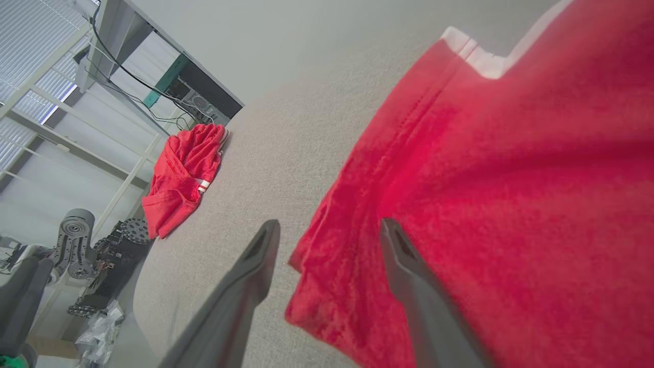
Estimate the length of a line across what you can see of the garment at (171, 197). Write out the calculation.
True size ≈ 20.8 cm
Endpoints: (151, 238), (208, 124)
Apparent size = √((208 - 151)² + (238 - 124)²) = 127 px
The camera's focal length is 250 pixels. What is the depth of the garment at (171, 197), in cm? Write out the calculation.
Depth = focal length × true size / apparent size = 250 × 20.8 / 127 = 40.9 cm
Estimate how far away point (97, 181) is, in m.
1.86
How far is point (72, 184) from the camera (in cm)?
175.7
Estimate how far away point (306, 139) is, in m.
0.27
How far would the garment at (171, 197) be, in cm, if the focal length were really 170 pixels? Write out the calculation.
Depth = focal length × true size / apparent size = 170 × 20.8 / 127 = 27.8 cm
